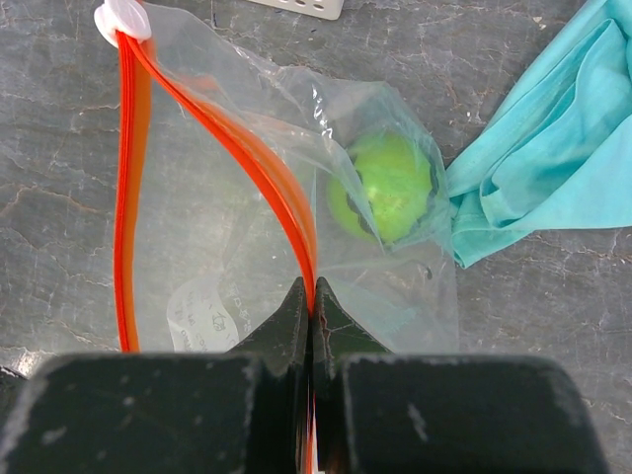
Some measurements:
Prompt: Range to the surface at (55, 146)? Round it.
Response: 35 cm

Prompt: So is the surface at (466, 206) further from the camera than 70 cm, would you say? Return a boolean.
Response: false

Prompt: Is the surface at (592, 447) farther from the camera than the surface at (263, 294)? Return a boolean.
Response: false

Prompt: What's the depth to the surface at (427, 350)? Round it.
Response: 34 cm

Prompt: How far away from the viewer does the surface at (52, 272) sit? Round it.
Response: 36 cm

